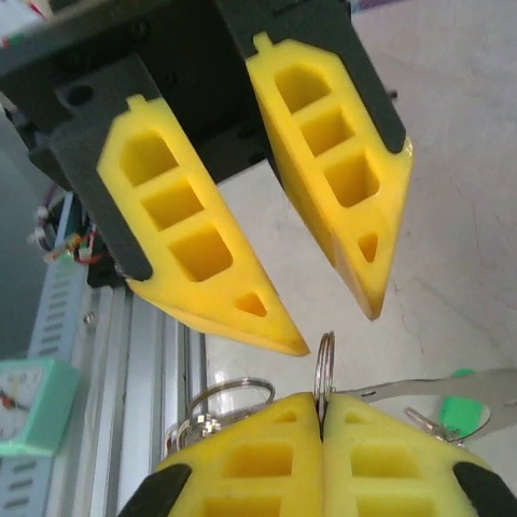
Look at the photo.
Does the small teal clock sit on the left-hand side of the gripper in this picture?
(A) Yes
(B) No

A

Depth to the small teal clock, please.
(A) 28.9 cm
(B) 15.1 cm

A

